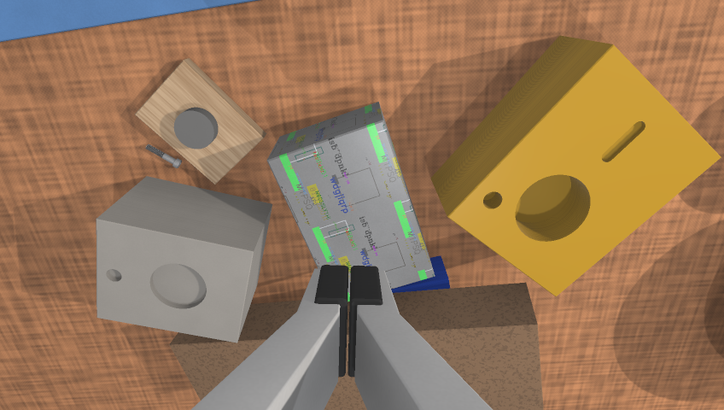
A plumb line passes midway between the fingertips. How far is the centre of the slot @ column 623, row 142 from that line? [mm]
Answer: 144
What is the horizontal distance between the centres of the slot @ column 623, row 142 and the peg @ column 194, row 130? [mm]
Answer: 237
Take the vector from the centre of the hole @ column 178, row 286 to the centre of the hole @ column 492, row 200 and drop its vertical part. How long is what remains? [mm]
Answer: 189
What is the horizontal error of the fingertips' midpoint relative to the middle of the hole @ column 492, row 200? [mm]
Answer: 80
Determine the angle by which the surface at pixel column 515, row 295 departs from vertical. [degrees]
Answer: 0
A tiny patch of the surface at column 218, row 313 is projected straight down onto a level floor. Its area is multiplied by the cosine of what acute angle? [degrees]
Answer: 0
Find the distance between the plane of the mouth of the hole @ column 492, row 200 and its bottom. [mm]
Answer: 12
